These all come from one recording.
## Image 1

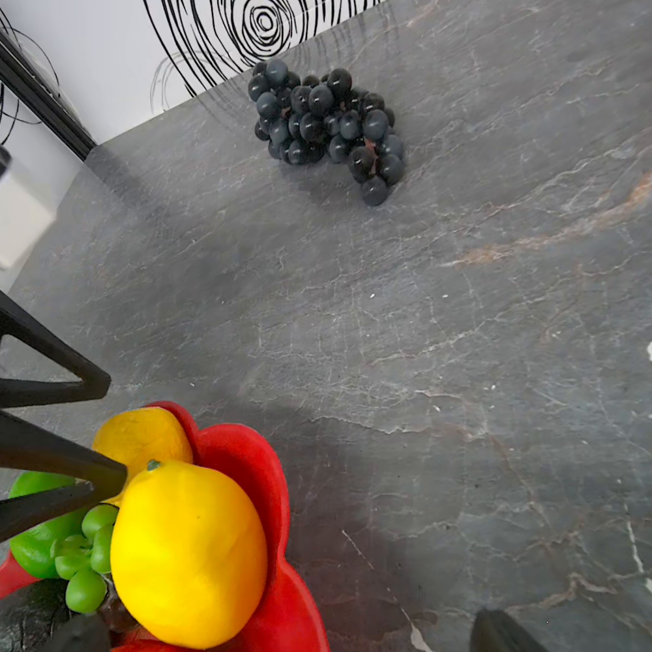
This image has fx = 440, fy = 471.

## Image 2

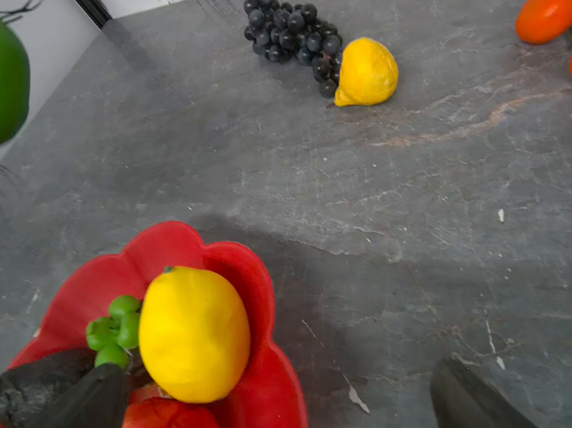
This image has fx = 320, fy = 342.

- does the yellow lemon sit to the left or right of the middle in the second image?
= left
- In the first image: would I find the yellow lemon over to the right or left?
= left
